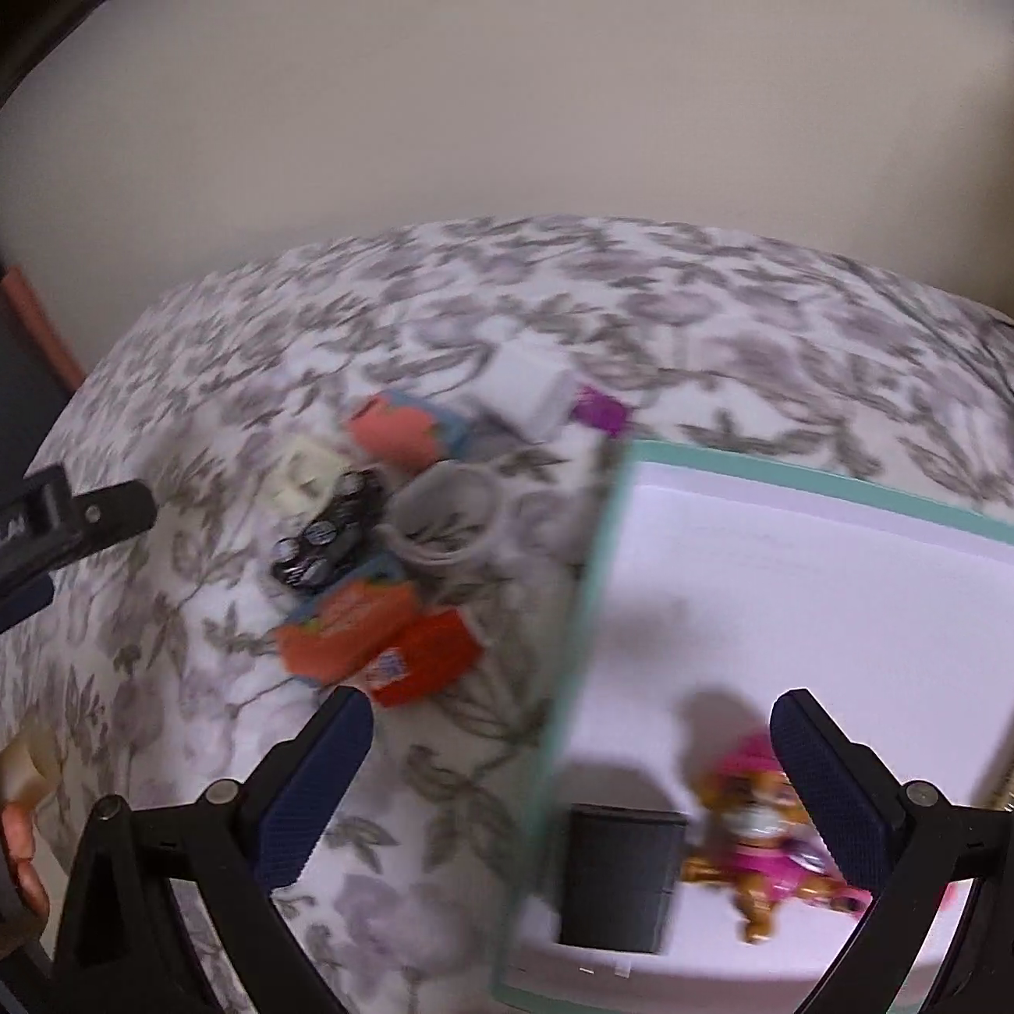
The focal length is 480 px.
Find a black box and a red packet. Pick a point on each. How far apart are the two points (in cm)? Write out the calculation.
Black box: at (622, 878), depth ≈ 12.6 cm
Red packet: at (425, 654), depth ≈ 18.1 cm
Difference across the image ≈ 9.7 cm
Depth difference = 18.1 − 12.6 = 5.5 cm
Total distance = √(difference across the image² + depth difference²) = √(9.7² + 5.5²) = 11.2 cm
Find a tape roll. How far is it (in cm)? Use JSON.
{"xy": [449, 515], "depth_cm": 23.4}
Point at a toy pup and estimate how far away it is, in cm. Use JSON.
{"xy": [760, 835], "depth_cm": 12.5}
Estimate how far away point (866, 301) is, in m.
0.30
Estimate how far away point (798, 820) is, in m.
0.13
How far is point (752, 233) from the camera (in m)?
0.36
